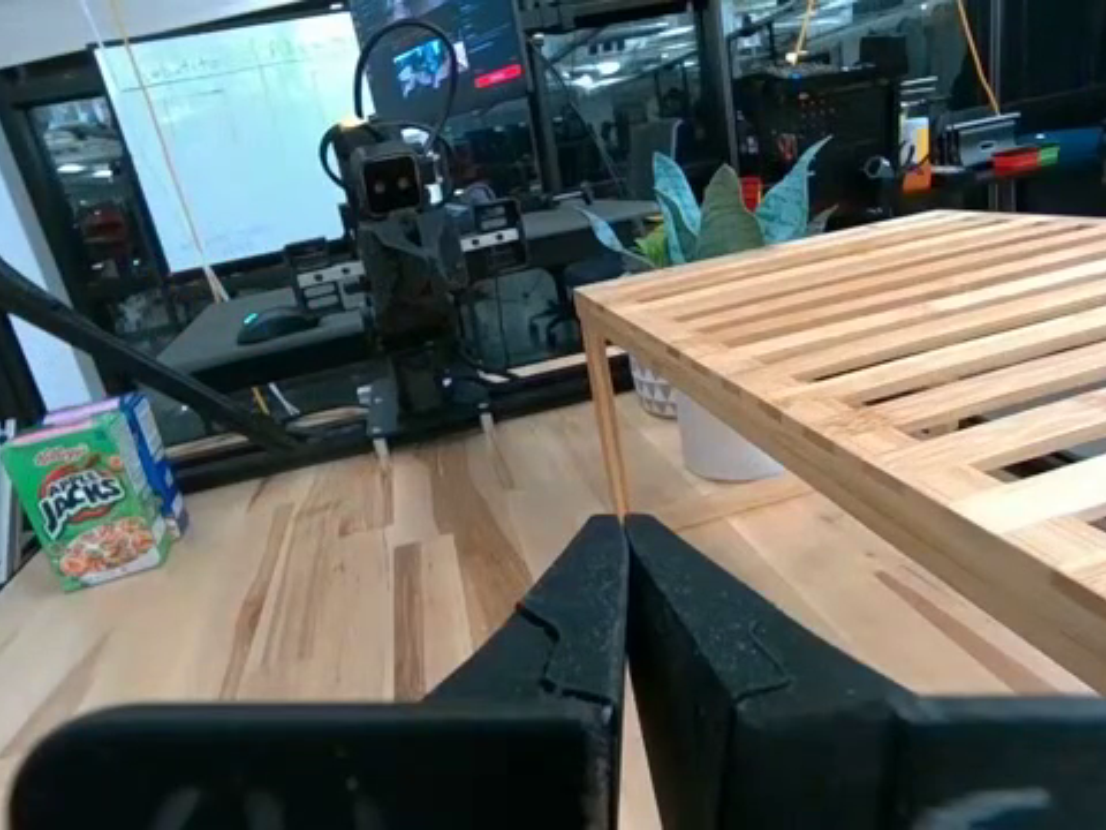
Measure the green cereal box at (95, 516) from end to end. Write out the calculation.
Real size ≈ 12.5 cm
Endpoints: (58, 426), (120, 575)
Size in pixels = √((120 − 58)² + (575 − 426)²) = 161 px
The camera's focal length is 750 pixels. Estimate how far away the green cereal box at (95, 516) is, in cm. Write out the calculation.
Depth = focal length × real size / size in pixels = 750 × 12.5 / 161 = 58.2 cm
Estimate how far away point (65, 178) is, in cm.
334.0
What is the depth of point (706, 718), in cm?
6.5
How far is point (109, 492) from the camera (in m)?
0.571
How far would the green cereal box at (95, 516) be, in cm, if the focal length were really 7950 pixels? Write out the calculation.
Depth = focal length × real size / size in pixels = 7950 × 12.5 / 161 = 617.2 cm
